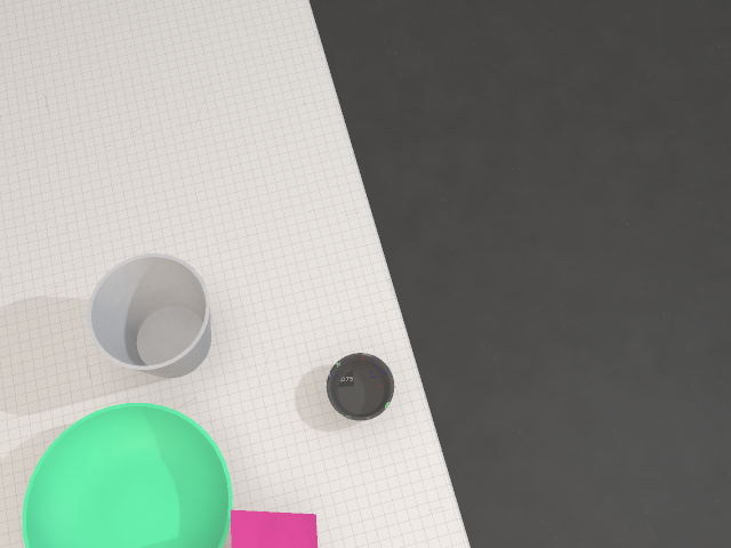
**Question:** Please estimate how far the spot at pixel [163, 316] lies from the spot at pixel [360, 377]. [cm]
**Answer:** around 17.3 cm

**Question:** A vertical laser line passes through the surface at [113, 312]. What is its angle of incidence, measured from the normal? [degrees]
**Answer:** around 80°

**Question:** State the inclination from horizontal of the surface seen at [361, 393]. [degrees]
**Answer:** around 0°

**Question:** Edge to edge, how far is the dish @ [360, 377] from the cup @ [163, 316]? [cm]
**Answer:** around 9.9 cm

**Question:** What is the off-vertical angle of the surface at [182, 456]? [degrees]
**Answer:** around 58°

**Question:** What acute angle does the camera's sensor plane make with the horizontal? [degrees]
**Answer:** around 21°

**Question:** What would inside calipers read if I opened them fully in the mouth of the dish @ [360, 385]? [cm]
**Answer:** around 5.0 cm

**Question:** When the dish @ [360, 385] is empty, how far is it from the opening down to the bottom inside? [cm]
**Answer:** around 2.0 cm

